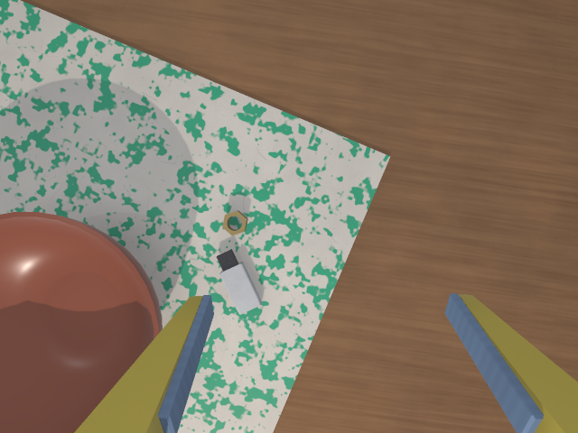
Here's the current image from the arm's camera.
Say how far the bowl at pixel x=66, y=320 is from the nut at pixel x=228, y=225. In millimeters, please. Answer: 140 mm
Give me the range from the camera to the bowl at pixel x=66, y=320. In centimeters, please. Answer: 22.8 cm
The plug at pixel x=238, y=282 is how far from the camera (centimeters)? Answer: 22.3 cm
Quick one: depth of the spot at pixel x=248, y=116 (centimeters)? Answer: 22.6 cm
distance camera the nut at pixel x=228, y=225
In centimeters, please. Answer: 22.3 cm
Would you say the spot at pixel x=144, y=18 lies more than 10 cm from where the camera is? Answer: Yes
